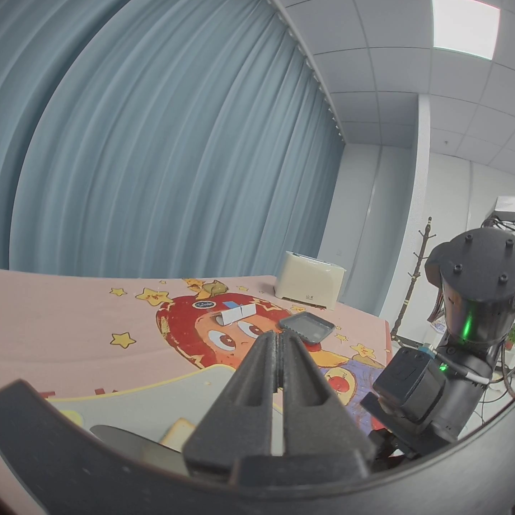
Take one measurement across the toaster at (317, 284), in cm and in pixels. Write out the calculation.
Real span ≈ 23.1 cm
Opposite edges: (279, 273), (340, 291)
Apparent span = √((340 - 279)² + (291 - 273)²) = 64 px
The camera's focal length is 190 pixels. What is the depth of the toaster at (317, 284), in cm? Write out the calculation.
Distance = focal length · real span / apparent span = 190 · 23.1 / 64 = 68.6 cm
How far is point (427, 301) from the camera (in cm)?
204.0
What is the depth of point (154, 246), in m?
0.91
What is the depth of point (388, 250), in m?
2.55
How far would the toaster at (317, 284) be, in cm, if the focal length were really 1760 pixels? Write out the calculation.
Distance = focal length · real span / apparent span = 1760 · 23.1 / 64 = 635.2 cm
